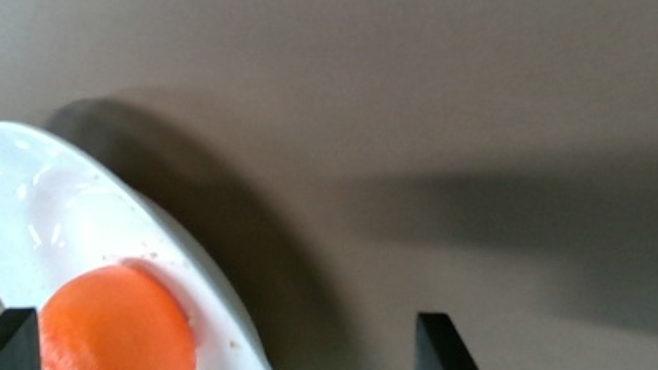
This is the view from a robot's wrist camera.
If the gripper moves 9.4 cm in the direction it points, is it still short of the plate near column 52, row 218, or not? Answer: yes
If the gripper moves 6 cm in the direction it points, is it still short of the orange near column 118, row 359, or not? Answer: yes
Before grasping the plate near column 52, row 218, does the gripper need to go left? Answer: yes
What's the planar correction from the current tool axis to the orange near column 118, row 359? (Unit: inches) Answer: left 2.0 in / down 2.3 in
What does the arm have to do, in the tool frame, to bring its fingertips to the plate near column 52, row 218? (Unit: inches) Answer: left 3.9 in / down 0.8 in / forward 6.2 in
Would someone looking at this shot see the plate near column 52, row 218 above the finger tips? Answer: yes
